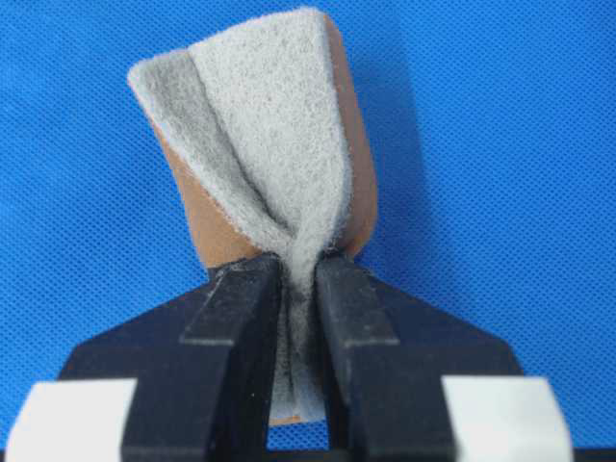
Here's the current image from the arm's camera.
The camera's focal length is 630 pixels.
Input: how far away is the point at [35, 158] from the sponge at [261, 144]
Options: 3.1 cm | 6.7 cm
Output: 6.7 cm
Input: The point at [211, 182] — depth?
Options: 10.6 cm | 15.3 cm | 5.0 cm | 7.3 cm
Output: 15.3 cm
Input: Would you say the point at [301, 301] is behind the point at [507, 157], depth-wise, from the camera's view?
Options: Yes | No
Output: No
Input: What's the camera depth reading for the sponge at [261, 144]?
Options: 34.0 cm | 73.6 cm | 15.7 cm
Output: 15.7 cm
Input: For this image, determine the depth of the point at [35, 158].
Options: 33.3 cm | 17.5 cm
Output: 17.5 cm
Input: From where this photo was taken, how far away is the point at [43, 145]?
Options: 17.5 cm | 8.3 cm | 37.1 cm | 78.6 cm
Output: 17.5 cm
